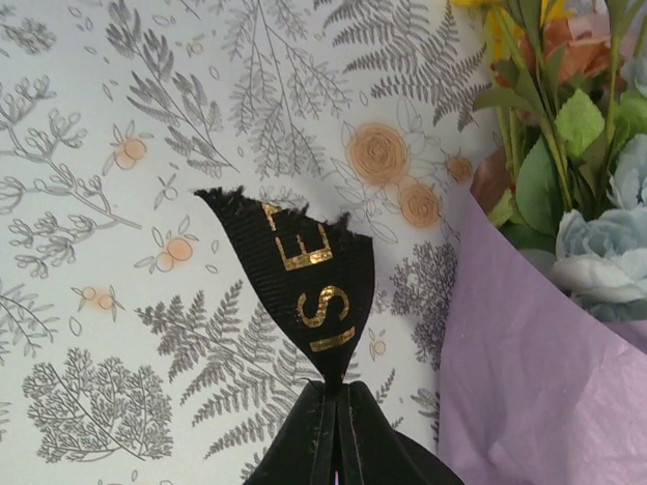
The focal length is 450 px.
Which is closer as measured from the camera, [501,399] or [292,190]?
[501,399]

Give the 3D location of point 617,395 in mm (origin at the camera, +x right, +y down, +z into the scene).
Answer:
(109, 57, 164)

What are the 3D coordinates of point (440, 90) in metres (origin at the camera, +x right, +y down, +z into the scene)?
(0.077, -0.100, 0.294)

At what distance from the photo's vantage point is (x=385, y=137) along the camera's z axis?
27.8cm

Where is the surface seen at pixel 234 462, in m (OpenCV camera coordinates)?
(-0.046, 0.114, 0.232)

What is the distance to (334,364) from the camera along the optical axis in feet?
0.306

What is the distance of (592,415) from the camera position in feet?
0.551

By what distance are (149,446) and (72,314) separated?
0.075 m

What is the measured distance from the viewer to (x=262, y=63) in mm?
261

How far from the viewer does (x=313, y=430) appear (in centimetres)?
7.0

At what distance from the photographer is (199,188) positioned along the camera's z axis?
0.797 ft

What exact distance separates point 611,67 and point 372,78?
0.424 feet

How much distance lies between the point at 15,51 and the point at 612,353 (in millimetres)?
302

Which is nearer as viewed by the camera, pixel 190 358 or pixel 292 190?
pixel 190 358

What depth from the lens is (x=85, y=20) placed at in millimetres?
236

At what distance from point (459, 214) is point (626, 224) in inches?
3.98

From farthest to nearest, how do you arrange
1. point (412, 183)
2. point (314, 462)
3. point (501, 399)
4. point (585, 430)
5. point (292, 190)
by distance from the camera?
point (412, 183) → point (292, 190) → point (501, 399) → point (585, 430) → point (314, 462)

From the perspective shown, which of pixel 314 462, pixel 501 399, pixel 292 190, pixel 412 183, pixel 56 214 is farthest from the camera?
pixel 412 183

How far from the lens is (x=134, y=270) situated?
0.229 metres

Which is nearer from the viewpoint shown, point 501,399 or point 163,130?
point 501,399

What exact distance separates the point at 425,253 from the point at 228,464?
0.162 m

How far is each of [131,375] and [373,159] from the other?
180mm

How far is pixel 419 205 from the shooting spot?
0.280m
